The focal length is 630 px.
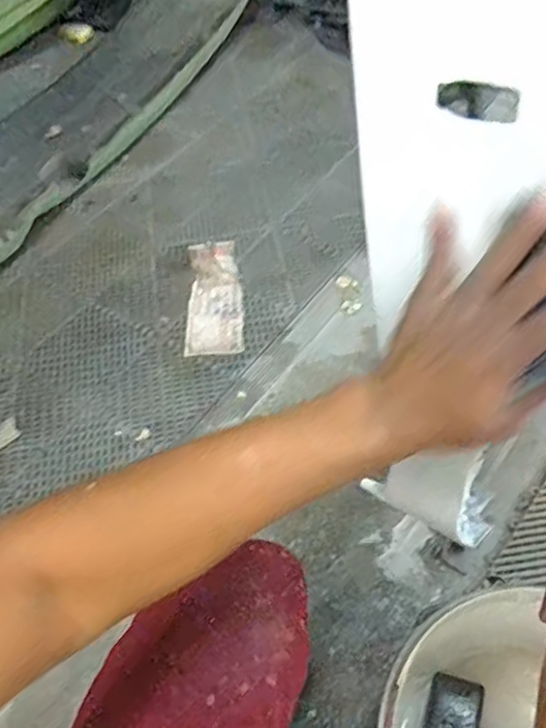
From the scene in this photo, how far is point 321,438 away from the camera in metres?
0.39

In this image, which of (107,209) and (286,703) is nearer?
(286,703)

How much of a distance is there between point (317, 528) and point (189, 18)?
1.61 meters

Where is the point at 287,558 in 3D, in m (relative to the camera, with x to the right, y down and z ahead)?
(0.017, 0.208, 0.658)

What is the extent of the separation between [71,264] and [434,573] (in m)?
1.02

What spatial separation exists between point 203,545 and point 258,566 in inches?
11.17

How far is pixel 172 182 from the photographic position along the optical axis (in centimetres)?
160.8

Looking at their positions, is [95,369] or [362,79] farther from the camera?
[95,369]

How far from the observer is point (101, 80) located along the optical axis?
186.1 centimetres

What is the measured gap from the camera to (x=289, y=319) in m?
1.29

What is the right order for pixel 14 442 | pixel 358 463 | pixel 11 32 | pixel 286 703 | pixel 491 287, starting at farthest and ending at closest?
pixel 11 32 → pixel 14 442 → pixel 286 703 → pixel 358 463 → pixel 491 287

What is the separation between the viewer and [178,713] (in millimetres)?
537

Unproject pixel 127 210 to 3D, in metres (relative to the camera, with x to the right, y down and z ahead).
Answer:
(-0.335, -0.353, 1.534)

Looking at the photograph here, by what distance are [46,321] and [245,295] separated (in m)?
0.41

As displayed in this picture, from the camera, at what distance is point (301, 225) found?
57.35 inches

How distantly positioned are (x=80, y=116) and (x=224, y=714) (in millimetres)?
1662

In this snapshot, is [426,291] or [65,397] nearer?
[426,291]

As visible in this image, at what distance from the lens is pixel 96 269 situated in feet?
4.73

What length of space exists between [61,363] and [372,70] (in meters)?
1.04

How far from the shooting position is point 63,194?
1545 mm

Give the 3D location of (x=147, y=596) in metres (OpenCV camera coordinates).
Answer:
(-0.072, 0.135, 0.362)

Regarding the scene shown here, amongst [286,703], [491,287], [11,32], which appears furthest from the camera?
[11,32]

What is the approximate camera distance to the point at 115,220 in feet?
4.99
